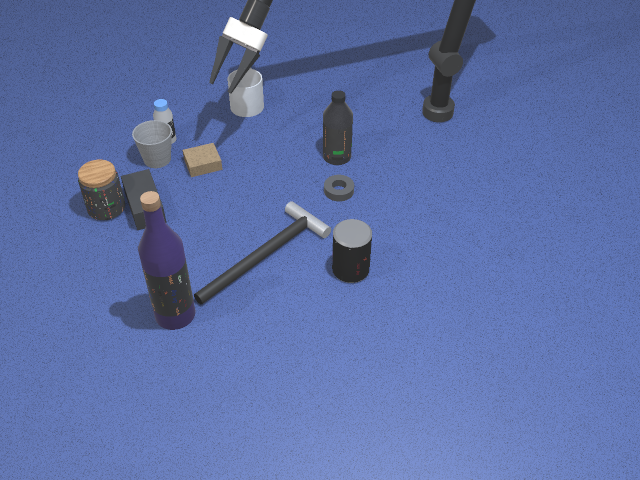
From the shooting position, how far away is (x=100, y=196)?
5.058ft

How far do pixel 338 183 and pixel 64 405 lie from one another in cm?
73.1

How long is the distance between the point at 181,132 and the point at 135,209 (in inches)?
12.60

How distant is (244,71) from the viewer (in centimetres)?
155.8

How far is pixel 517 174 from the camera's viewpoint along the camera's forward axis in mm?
1703

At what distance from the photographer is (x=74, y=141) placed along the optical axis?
1.777m

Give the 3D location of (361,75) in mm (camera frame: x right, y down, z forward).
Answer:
(108, -427, 1966)

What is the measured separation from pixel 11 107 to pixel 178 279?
0.852 m

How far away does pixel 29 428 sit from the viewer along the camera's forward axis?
1.262 m

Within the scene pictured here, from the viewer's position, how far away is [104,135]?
179.3cm

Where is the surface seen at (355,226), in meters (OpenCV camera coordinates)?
(0.067, -0.026, 1.434)

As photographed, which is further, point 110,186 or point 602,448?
point 110,186

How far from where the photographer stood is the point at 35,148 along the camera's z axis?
1.759m

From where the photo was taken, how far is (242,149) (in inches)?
69.25

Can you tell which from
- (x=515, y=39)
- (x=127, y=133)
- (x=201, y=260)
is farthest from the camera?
(x=515, y=39)

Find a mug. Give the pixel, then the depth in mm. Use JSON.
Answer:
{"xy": [247, 97], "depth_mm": 1802}

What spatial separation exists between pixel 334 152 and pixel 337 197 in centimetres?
12.2

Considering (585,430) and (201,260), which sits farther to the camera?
(201,260)
